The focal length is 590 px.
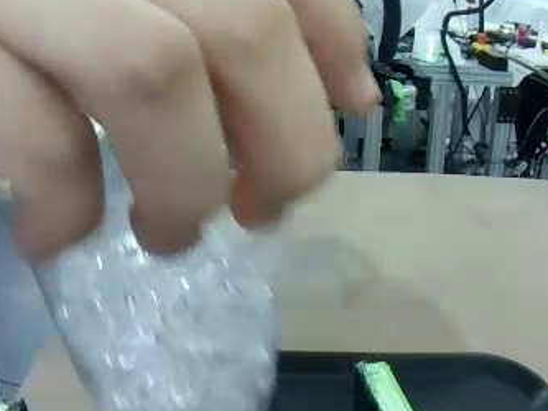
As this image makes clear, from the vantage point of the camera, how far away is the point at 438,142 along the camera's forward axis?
7.759 feet

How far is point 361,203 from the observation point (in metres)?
0.725

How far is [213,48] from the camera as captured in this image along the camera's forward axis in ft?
0.372

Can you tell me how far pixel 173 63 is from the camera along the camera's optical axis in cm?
10.1

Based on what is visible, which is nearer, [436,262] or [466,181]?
[436,262]

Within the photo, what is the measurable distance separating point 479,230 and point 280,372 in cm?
34.7

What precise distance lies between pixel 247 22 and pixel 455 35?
270.5 cm

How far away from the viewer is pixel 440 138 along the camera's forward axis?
236.1 centimetres

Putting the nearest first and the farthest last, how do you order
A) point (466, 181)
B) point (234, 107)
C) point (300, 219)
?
point (234, 107) < point (300, 219) < point (466, 181)

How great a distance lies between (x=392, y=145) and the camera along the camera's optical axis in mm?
2683

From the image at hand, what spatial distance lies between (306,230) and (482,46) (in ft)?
7.059

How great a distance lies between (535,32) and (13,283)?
237.6 cm

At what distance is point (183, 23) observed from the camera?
10.6 centimetres

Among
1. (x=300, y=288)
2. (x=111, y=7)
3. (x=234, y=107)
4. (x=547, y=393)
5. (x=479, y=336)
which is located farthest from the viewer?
(x=300, y=288)

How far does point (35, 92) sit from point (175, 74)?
0.088ft

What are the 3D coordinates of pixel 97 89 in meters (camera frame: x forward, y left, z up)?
(0.100, 0.031, 0.021)

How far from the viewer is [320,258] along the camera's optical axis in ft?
1.951

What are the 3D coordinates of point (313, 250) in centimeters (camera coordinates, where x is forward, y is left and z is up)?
(60.8, -4.1, -4.6)

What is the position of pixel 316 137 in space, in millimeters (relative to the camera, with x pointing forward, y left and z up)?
(126, -9, 15)

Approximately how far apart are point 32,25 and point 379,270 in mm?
511

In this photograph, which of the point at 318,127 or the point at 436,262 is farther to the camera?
the point at 436,262

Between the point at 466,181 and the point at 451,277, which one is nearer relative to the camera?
the point at 451,277

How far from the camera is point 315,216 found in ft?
2.240
